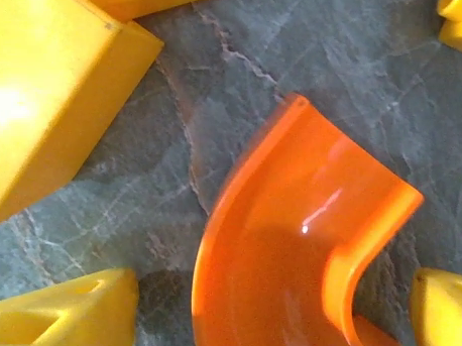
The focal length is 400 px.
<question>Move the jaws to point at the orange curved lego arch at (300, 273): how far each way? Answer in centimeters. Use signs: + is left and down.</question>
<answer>(-0.5, -1.3)</answer>
